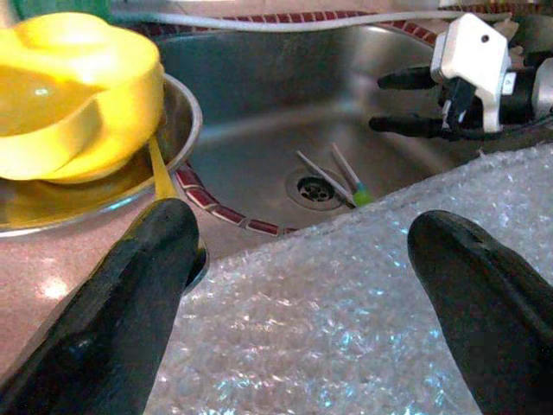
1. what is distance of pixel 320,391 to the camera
Approximately 12.3 centimetres.
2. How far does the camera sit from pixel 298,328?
It's 13.7 centimetres away.
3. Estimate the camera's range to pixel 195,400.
Close to 11.6 centimetres.
